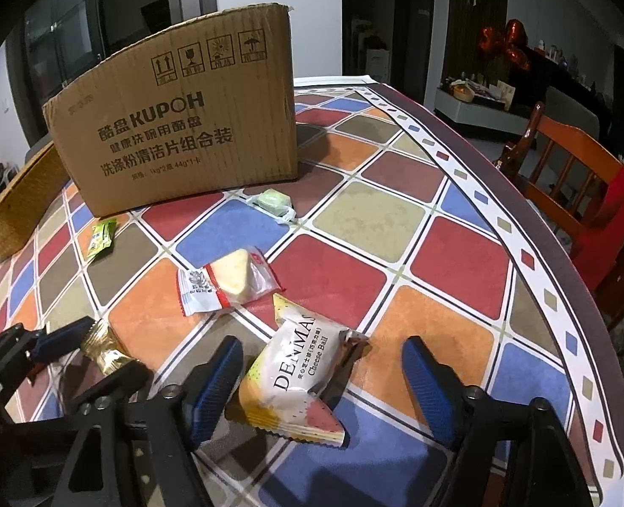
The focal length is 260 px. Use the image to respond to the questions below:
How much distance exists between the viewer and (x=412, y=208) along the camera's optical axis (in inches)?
7.54

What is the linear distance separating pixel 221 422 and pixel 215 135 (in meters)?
0.188

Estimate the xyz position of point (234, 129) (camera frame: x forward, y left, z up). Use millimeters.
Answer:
(174, 58, 93)

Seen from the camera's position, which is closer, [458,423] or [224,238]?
[458,423]

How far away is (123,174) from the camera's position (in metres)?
0.184

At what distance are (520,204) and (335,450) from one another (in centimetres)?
25.9

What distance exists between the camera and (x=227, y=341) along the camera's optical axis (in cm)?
10.5

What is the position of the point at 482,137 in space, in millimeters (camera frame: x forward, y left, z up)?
(1906, -1580, 1121)

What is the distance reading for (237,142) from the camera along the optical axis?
0.183 metres

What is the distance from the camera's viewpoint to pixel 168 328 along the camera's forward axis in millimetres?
136

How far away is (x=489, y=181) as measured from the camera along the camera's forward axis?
0.217 meters

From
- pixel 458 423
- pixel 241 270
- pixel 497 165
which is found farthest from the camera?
pixel 497 165

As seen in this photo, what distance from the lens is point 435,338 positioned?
12.4 cm

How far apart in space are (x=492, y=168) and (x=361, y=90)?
1.073 ft

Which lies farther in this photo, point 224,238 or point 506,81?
point 506,81

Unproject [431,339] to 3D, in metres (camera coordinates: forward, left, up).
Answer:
(0.124, -0.064, -0.045)

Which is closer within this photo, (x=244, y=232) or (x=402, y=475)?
(x=402, y=475)

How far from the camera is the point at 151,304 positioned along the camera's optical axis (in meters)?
0.148

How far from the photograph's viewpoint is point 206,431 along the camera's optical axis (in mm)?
66

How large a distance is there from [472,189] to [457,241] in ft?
0.271

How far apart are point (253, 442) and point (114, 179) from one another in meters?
0.239

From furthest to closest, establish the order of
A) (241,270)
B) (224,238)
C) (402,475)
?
(224,238), (241,270), (402,475)

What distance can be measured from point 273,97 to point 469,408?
7.90 inches
